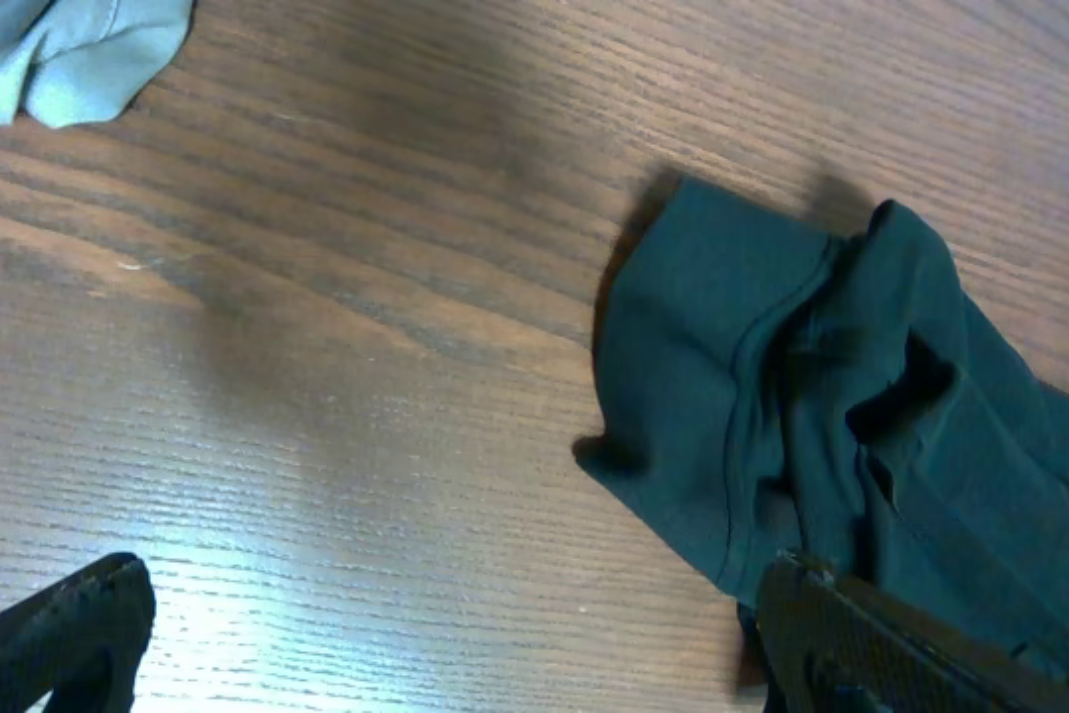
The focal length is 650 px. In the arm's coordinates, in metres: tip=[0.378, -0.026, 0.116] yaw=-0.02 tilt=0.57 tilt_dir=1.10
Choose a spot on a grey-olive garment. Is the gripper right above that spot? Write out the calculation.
Grey-olive garment: at (99, 46)
Going straight down, the gripper lands at: (353, 474)
Error right in the image ~ -0.080 m
Error up in the image ~ 0.130 m
Image right, in the arm's axes = (cos(yaw), sin(yaw)) = (cos(-0.02), sin(-0.02)) = (1.000, -0.020)
Image up, in the arm's axes = (-sin(yaw), cos(yaw)) = (0.020, 1.000)
Move = error right * image right + error up * image up = -0.080 * (1.000, -0.020) + 0.130 * (0.020, 1.000) = (-0.077, 0.132) m
Target = tip + move = (0.378, -0.026) + (-0.077, 0.132) = (0.301, 0.106) m
Length of the move = sqrt((-0.077)**2 + 0.132**2) = 0.153 m
Lined up (within 0.02 m)? 0.153 >= 0.02, so no
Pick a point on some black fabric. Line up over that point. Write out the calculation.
Black fabric: at (838, 426)
Going straight down, the gripper lands at: (353, 474)
Error right in the image ~ 0.181 m
Error up in the image ~ 0.017 m
Image right, in the arm's axes = (cos(yaw), sin(yaw)) = (cos(-0.02), sin(-0.02)) = (1.000, -0.020)
Image up, in the arm's axes = (-sin(yaw), cos(yaw)) = (0.020, 1.000)
Move = error right * image right + error up * image up = 0.181 * (1.000, -0.020) + 0.017 * (0.020, 1.000) = (0.181, 0.013) m
Target = tip + move = (0.378, -0.026) + (0.181, 0.013) = (0.559, -0.013) m
Length of the move = sqrt(0.181**2 + 0.013**2) = 0.181 m
Lined up before the move (within 0.02 m)? 0.181 >= 0.02, so no
